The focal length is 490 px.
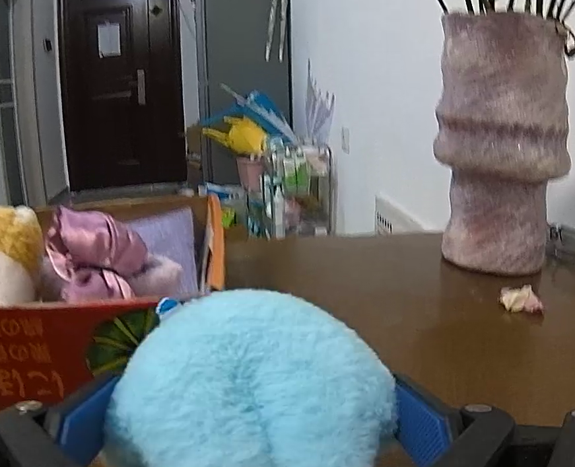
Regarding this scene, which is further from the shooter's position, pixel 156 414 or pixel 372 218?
pixel 372 218

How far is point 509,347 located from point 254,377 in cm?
25.5

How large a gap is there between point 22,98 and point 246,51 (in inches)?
78.99

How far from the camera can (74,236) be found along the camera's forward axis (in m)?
0.270

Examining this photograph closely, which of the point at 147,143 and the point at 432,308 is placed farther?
the point at 147,143

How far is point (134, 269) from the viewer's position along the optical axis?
0.985ft

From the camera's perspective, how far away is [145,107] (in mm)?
4425

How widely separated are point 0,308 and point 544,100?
42.9 cm

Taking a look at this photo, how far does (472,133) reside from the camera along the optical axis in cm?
41.1

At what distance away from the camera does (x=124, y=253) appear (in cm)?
29.4

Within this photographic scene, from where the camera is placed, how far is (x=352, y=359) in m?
0.127

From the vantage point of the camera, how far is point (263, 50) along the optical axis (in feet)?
9.294

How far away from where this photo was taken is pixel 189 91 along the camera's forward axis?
175.06 inches

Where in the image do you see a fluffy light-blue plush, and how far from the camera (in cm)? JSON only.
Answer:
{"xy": [254, 397], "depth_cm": 11.5}

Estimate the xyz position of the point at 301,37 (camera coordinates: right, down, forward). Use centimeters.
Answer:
(8.5, -105.7, 250.6)

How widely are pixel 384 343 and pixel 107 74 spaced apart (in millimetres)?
4603

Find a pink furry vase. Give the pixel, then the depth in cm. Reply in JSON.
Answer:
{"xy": [502, 146], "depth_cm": 39.4}

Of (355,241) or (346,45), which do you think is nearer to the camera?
(355,241)

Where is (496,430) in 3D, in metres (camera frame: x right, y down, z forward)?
(0.041, 0.037, 0.083)

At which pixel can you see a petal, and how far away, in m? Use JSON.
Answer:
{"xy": [521, 299], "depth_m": 0.360}
